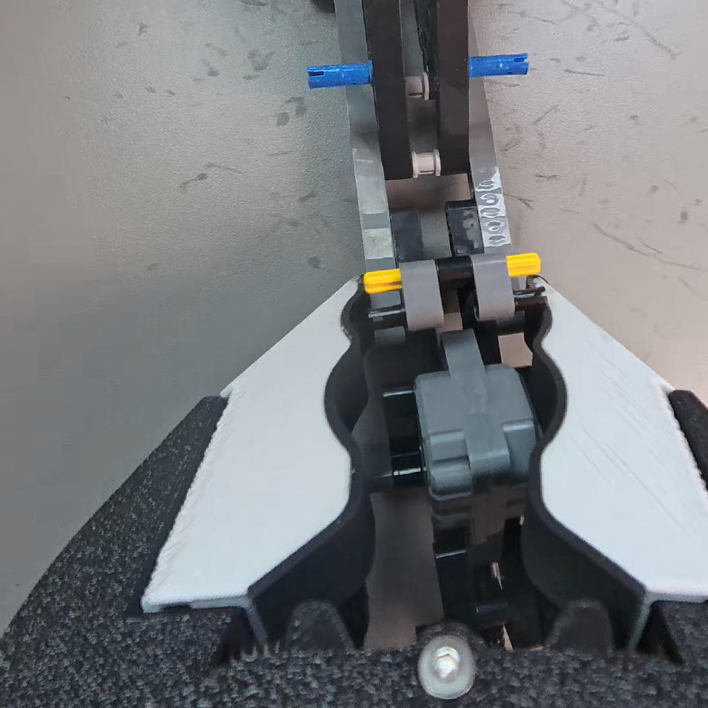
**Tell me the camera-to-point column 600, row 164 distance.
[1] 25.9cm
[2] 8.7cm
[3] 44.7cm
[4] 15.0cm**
4

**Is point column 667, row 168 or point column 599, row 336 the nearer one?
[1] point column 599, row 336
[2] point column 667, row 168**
1

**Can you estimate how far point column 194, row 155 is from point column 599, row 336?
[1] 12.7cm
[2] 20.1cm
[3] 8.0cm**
1

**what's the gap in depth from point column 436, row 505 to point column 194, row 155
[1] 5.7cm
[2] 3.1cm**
1

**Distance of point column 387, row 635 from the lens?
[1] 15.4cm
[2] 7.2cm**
1

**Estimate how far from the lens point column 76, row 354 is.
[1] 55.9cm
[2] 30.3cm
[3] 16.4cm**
3

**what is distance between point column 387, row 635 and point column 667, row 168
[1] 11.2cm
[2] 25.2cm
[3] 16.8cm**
3

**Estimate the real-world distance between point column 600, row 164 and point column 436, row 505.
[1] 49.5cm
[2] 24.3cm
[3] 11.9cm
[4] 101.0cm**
3

